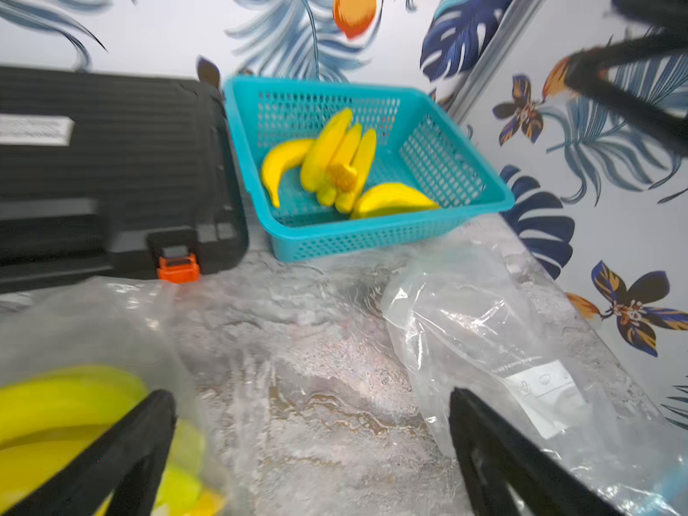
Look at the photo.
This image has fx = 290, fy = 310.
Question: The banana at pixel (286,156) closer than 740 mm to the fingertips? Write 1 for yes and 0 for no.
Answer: 1

